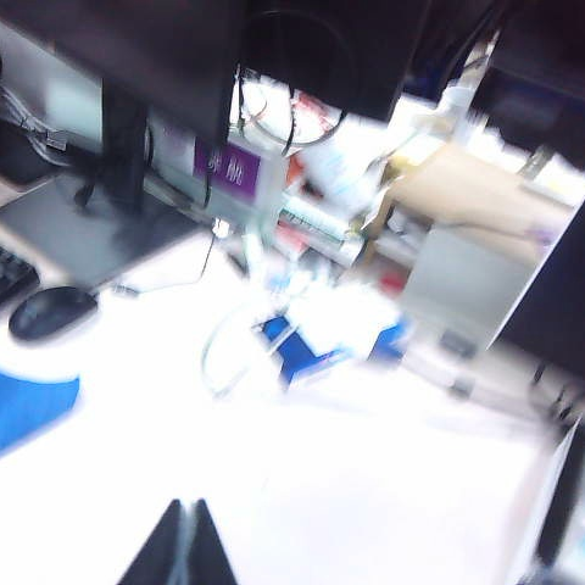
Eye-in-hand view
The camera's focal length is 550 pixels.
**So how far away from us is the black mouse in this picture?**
65.4 cm.

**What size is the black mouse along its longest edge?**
9.7 cm.

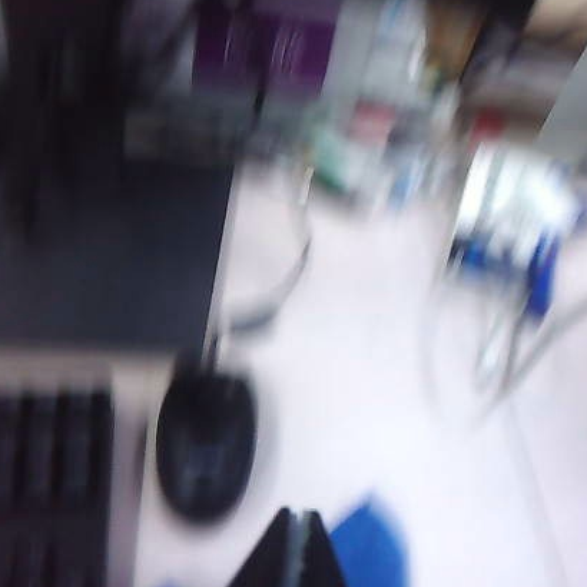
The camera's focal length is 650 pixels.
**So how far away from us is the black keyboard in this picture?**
35.4 cm.

